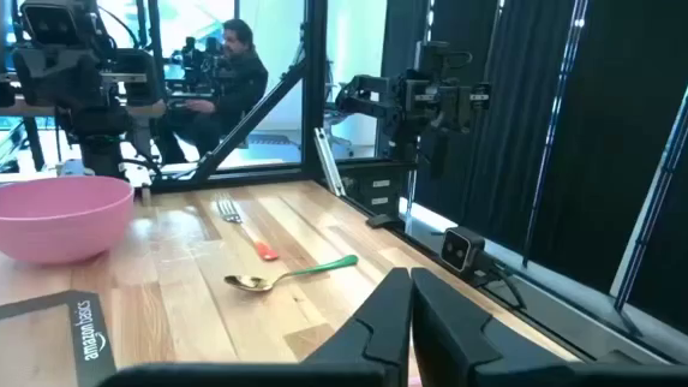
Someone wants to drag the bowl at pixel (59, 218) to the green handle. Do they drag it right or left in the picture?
Right.
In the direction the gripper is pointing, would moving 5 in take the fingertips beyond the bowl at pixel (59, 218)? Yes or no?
No.
